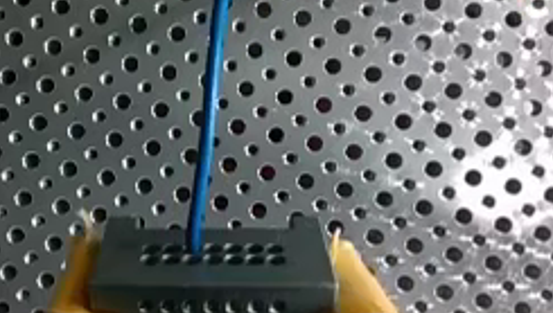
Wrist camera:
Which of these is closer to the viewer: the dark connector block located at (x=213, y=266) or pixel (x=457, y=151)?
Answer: The dark connector block located at (x=213, y=266)
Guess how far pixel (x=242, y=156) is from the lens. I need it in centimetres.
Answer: 34.5 centimetres
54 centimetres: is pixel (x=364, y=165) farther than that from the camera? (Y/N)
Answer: N
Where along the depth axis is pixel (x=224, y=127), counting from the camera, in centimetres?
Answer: 34.3 centimetres
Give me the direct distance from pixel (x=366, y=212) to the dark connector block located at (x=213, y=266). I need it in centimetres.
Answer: 24.6 centimetres
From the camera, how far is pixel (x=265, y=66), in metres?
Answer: 0.343 metres
